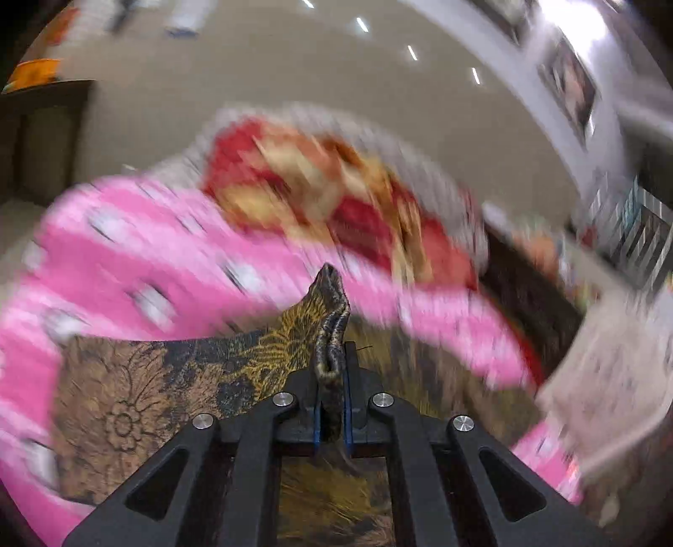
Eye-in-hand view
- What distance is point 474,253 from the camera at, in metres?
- about 1.103 metres
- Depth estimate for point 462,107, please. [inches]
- about 39.1 inches
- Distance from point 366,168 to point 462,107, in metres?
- about 0.780 metres
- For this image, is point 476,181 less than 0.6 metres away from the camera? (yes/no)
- no
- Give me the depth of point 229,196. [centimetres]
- about 44.1 centimetres
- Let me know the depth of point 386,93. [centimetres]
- about 93.0 centimetres
